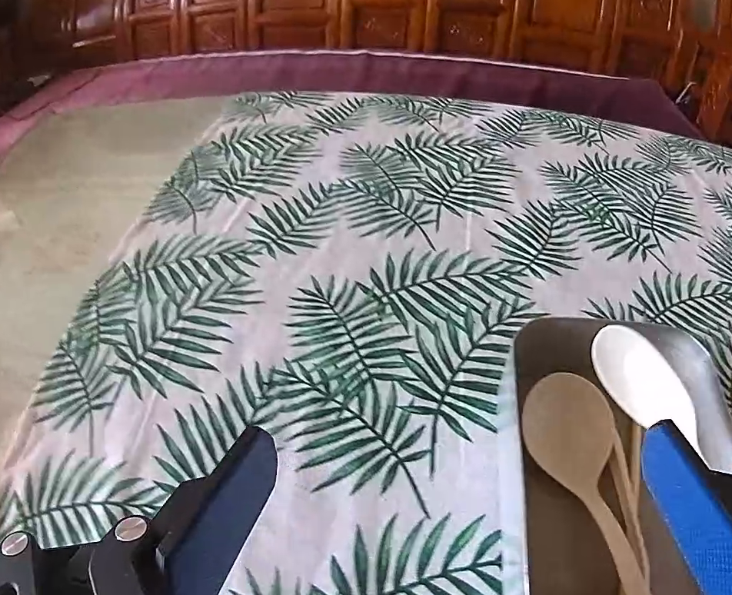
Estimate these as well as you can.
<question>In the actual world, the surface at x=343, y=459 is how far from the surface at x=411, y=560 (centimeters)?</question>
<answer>6.6 cm.</answer>
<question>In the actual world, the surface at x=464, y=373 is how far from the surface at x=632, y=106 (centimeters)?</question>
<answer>91.6 cm.</answer>
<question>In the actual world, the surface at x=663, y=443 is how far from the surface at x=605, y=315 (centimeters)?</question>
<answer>23.9 cm.</answer>
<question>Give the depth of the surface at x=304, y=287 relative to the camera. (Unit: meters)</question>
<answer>0.337 m.</answer>
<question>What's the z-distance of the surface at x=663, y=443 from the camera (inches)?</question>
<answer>3.6 in.</answer>
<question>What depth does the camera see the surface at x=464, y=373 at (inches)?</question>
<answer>11.0 in.</answer>
